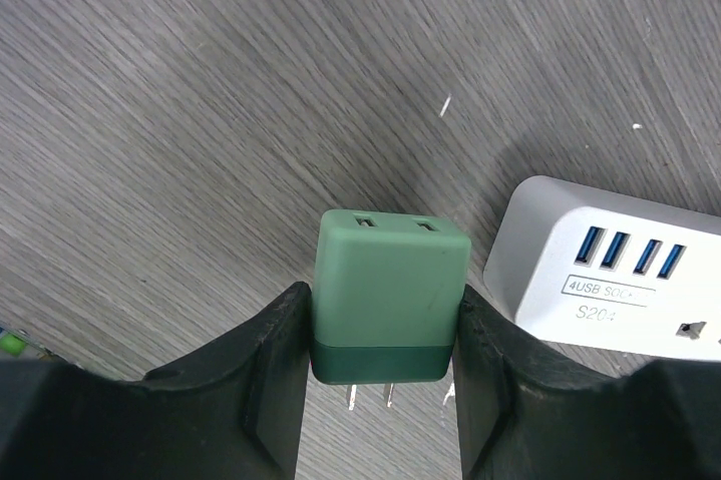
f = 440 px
**Question:** If a box is put right beside the white power strip on its left-hand side in the picture, is it horizontally closer to the green plug than the white power strip is?
a) yes
b) no
**Answer:** a)

**Question:** Does nudging the green plug on its left side, as the camera sees it, move it farther or closer, relative to the white power strip?
a) closer
b) farther
**Answer:** a)

